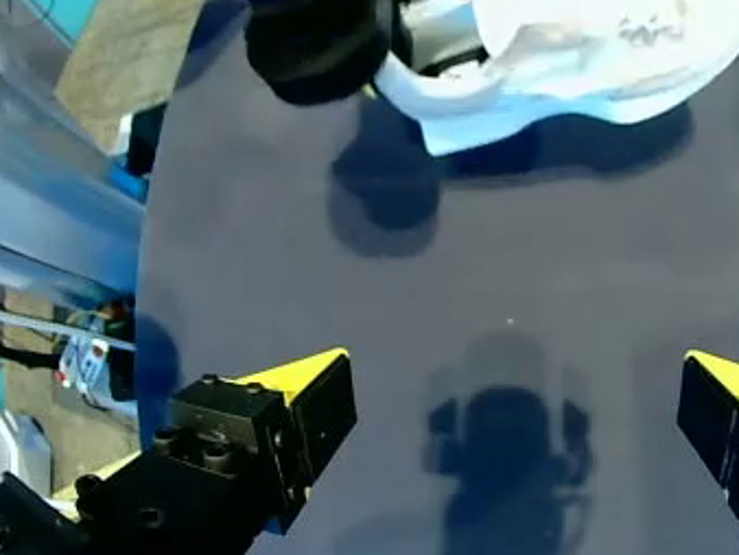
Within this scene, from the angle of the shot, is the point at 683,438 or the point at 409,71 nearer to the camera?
the point at 409,71

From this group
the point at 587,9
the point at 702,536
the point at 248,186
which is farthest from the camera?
the point at 248,186

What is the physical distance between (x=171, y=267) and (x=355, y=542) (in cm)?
32.2

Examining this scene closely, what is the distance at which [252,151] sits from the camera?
0.469 m

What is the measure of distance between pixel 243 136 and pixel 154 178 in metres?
0.133

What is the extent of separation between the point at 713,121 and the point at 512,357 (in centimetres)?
30.4

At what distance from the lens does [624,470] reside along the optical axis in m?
0.318

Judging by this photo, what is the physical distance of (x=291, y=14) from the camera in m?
0.197

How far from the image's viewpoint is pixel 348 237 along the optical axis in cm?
42.0

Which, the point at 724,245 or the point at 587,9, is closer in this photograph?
the point at 587,9

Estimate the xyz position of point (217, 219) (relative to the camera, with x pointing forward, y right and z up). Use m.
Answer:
(0.465, -0.162, 0.053)

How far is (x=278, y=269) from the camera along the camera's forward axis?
17.09 inches

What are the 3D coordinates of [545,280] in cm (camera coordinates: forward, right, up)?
(36.3, 14.5, -0.5)

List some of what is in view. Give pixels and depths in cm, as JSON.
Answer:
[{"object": "white shoe", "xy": [632, 38], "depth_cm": 22.3}]

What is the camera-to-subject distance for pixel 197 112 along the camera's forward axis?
0.505 meters

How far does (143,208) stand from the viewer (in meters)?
0.838

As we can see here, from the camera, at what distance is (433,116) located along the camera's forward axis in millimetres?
309

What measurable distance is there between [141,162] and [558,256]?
3.487 feet
